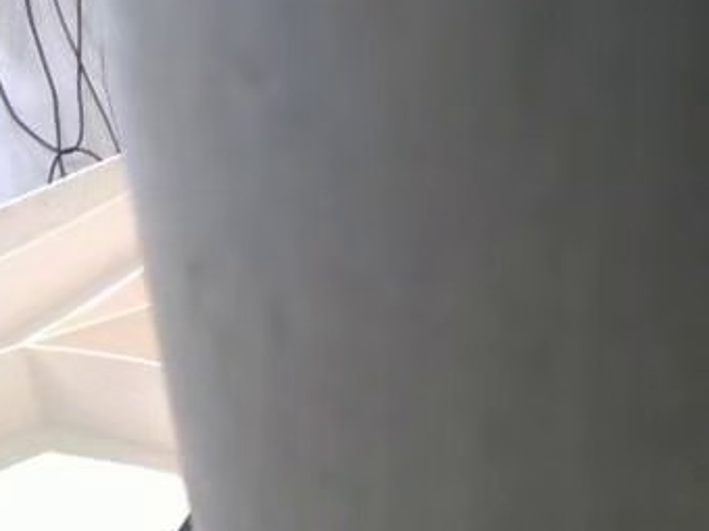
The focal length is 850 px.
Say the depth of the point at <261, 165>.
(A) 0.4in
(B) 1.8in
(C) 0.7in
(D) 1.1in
(B)
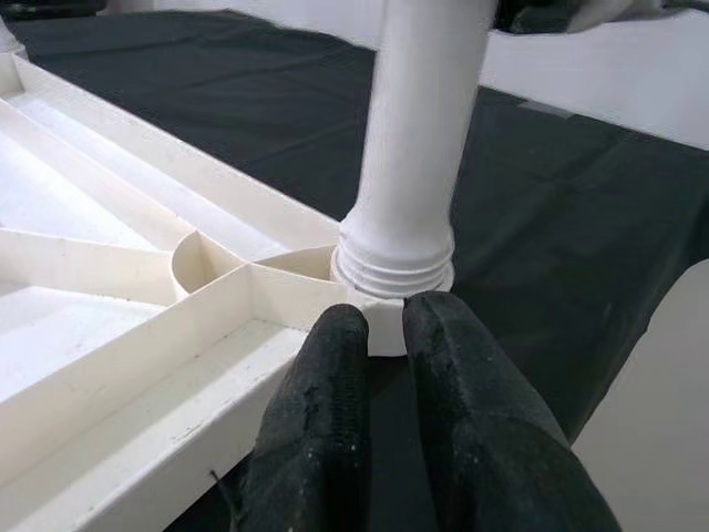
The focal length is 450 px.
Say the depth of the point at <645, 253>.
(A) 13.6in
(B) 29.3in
(A)
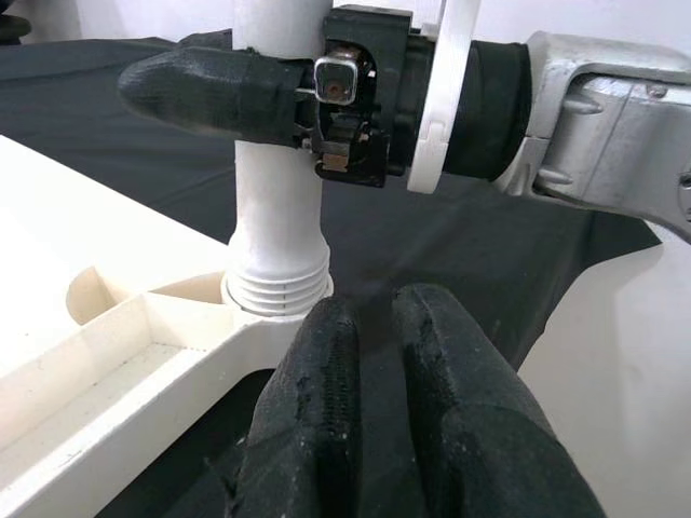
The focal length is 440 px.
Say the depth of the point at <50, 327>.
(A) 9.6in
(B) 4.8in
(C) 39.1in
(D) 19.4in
(A)
